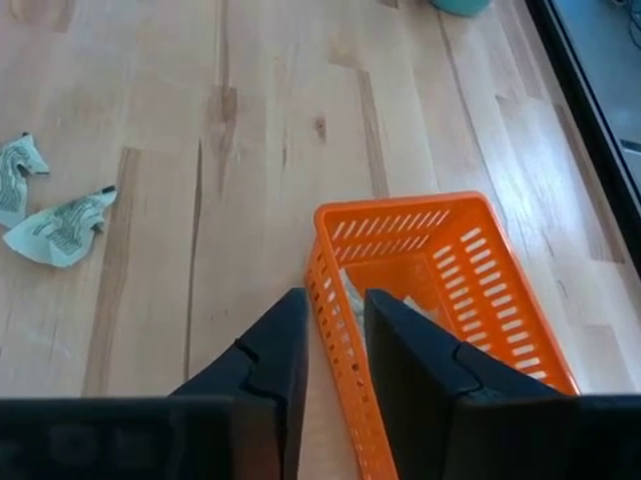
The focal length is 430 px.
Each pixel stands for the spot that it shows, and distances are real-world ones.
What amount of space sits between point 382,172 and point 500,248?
10.2 cm

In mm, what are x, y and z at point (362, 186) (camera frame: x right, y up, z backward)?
(29, 37, -302)

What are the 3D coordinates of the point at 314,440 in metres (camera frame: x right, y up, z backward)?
(-0.003, -0.100, -0.216)

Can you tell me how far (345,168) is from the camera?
0.303 m

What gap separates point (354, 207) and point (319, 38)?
204mm

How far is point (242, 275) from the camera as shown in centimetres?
24.1

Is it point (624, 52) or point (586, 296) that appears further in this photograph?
point (624, 52)

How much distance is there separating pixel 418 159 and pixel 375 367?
257mm

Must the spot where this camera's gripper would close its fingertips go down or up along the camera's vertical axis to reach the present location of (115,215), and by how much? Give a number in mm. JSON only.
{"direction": "up", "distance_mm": 31}

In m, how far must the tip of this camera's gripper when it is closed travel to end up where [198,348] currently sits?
0.131

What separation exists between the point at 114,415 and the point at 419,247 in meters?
0.257

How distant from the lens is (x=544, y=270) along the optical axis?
32.9 centimetres

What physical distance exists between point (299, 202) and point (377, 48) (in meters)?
0.183

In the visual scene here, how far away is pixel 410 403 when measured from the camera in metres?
0.080

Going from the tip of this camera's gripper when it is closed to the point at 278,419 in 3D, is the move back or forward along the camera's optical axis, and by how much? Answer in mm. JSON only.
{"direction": "back", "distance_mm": 57}

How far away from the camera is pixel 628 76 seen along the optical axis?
2533mm

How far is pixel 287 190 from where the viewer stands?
0.277 metres

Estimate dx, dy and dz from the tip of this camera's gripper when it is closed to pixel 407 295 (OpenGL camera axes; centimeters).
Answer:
(4.7, -1.6, -16.2)

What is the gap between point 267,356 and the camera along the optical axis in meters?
0.071

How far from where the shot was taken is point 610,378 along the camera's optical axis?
0.305 meters

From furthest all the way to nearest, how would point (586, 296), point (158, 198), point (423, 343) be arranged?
1. point (586, 296)
2. point (158, 198)
3. point (423, 343)

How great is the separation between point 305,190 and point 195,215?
73mm

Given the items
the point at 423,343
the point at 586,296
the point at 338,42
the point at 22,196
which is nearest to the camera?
the point at 423,343

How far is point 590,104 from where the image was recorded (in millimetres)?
426

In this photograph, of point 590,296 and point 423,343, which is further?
point 590,296

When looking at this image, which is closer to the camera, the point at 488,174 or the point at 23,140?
the point at 23,140

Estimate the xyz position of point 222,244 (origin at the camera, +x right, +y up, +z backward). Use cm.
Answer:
(-5.6, -0.3, -24.5)
